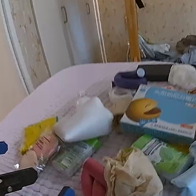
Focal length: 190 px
Q1. Between the crumpled beige paper wad at column 133, row 189 and the point at column 134, row 111, how far is it, in inches? Leave out the unit.
A1. 4.7

Q2. Assess if the point at column 101, row 69 is at a larger distance from the camera than the crumpled beige paper wad at column 133, row 189.
A2. yes

Q3. How far back from the lens is the point at column 113, row 57, in inches? Leave out the unit.
A3. 112.8

Q4. How far apart, point to point, are the point at column 26, row 86 and the point at column 60, row 77, in inches? Leave out the unit.
A4. 15.0

Q5. Does the point at column 26, row 86 fall at a range of less than 46 inches from the camera?
A5. yes

Q6. How far from the camera would you say the point at column 60, row 77 is, in inches? Leave out the unit.
A6. 21.0

